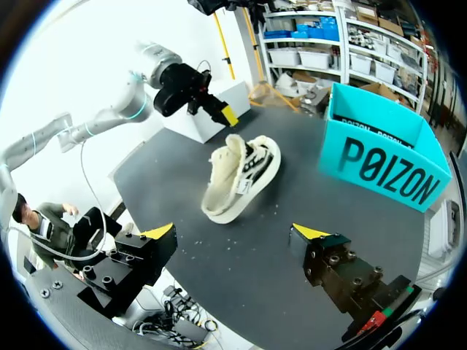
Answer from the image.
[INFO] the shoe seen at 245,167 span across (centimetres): 14
